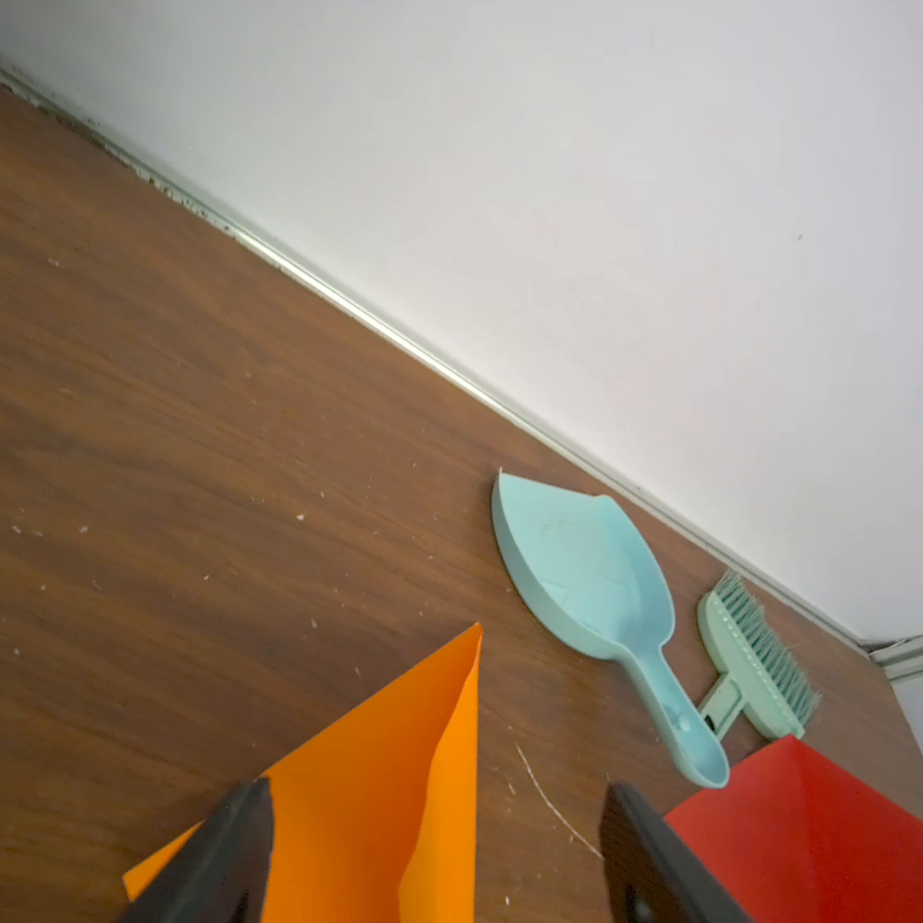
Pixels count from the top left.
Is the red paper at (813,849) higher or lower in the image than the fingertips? lower
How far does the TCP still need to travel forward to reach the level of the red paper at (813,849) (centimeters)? 14.6
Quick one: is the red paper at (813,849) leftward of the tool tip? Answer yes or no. no
